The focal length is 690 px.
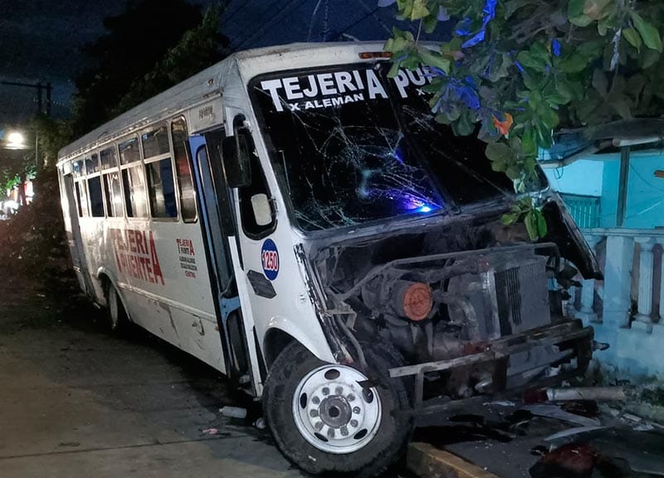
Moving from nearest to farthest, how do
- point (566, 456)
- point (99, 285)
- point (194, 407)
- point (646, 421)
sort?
point (566, 456), point (646, 421), point (194, 407), point (99, 285)

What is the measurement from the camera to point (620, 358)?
594 cm

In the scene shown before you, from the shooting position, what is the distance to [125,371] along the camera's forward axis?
7801 millimetres

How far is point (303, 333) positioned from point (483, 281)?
1.23 metres

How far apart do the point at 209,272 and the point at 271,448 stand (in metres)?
1.60

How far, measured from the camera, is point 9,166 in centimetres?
2853

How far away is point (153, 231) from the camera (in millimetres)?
7246

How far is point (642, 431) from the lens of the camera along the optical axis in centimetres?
501

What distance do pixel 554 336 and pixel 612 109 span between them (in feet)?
5.78

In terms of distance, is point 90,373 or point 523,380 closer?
point 523,380

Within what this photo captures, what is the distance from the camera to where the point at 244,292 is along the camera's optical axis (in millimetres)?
5293

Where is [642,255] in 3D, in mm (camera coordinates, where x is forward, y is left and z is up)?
(5875, -2652, -138)

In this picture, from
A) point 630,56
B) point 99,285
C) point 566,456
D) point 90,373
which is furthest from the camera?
point 99,285

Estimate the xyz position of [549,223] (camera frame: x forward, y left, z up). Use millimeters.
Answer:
(5320, -1681, 119)

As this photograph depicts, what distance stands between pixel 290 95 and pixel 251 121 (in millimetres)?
363

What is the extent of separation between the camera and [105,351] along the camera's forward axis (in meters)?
8.86

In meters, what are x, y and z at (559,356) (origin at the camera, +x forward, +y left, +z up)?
(4.86, -1.61, -0.83)

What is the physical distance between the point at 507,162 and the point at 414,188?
1326 mm

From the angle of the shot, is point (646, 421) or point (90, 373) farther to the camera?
point (90, 373)

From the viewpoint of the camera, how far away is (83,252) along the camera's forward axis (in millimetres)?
11266

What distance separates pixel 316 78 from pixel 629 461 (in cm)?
335

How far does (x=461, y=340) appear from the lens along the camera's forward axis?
4.46 m

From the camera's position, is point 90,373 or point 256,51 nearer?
point 256,51
